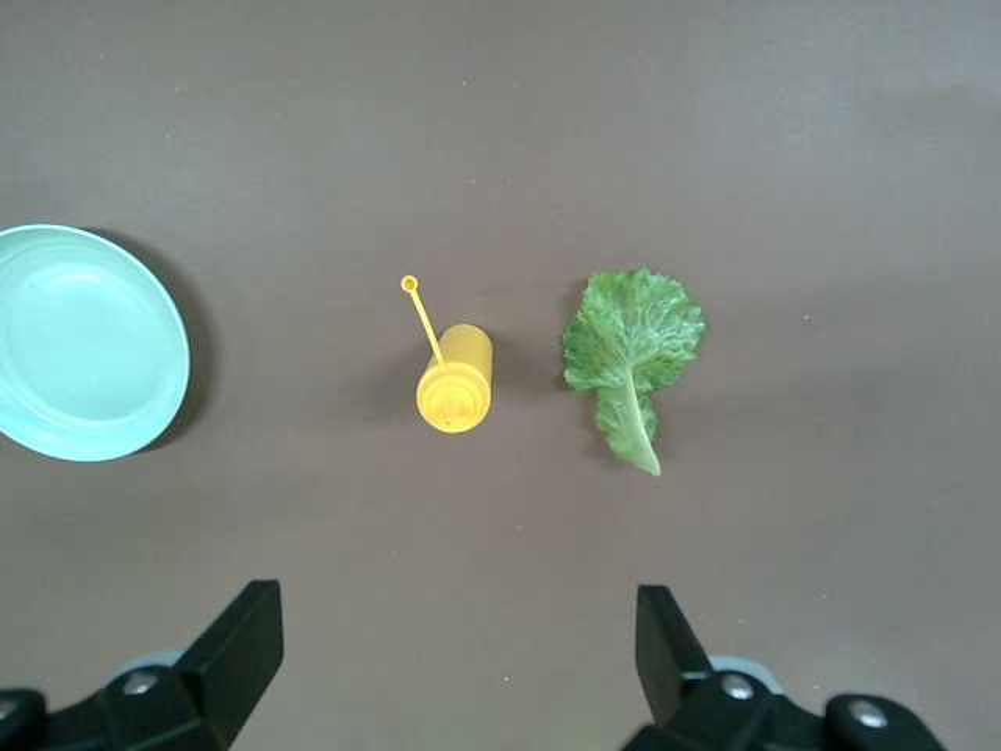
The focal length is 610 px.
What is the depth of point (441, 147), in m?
0.48
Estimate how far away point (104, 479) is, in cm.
55.2
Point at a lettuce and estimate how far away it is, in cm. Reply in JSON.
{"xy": [632, 354], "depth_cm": 50.2}
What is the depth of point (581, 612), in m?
0.59
